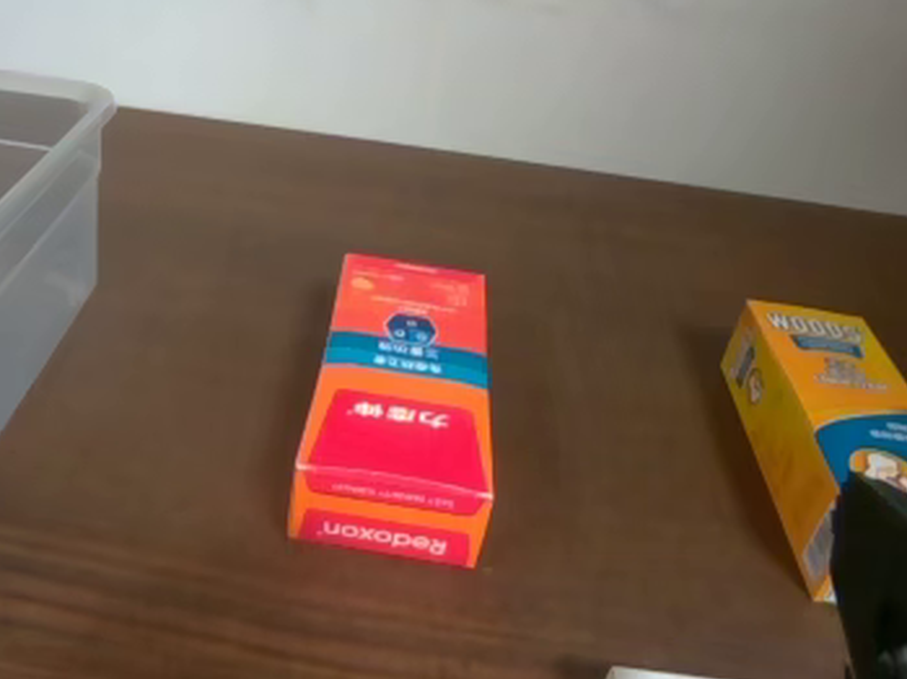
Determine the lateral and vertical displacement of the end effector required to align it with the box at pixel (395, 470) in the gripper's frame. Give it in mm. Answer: 11 mm right, 122 mm down
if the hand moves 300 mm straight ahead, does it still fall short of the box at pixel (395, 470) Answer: no
